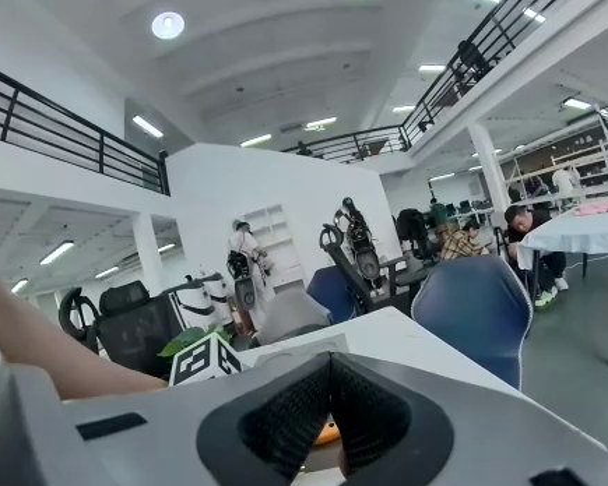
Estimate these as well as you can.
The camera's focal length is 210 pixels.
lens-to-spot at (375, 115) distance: 6.57 m
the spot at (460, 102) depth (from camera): 2.66 m
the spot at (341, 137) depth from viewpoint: 5.39 m
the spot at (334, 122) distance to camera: 7.59 m
